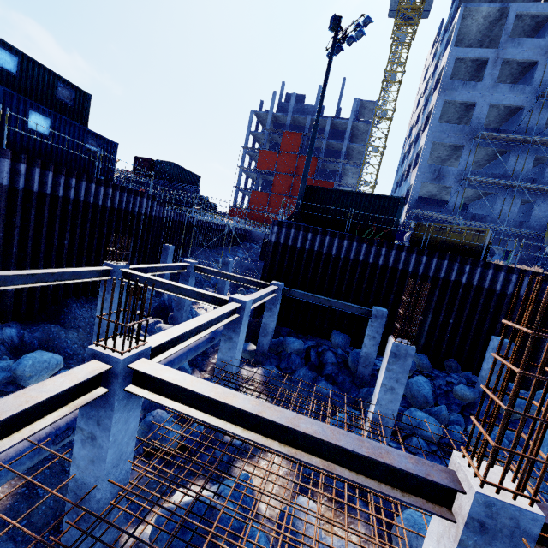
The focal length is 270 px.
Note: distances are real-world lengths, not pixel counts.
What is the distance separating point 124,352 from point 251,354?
1093 cm

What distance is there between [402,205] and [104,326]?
15255mm

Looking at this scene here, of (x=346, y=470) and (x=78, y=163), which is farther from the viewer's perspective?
(x=78, y=163)

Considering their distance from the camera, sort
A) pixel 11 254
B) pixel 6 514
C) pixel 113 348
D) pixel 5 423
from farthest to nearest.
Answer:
pixel 11 254
pixel 6 514
pixel 113 348
pixel 5 423

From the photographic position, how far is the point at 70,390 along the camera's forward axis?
3.44 m

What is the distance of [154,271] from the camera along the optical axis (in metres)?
12.2

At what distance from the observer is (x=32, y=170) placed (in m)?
10.7

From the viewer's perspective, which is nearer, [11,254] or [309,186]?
[11,254]

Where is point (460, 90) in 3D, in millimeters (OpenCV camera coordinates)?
(18044, -17795, 26547)

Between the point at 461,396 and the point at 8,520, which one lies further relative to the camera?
the point at 461,396

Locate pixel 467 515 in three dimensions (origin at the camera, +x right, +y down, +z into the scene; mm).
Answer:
(1996, 2481, 2820)

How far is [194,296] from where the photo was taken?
9.38 meters

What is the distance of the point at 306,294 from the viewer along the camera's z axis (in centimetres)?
1346

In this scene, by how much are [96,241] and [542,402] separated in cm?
1670

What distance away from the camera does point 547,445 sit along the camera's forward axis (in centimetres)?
870

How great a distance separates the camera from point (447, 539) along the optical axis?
3057mm

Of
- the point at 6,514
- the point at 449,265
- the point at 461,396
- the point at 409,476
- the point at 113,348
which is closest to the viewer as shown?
the point at 409,476

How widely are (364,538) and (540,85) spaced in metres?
37.3

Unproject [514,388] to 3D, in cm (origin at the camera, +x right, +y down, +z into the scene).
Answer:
(237, 113, 271)

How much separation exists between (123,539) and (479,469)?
6843 mm

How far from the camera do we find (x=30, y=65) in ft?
45.4

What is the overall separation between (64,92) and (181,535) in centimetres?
2111

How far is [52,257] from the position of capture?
12.2m
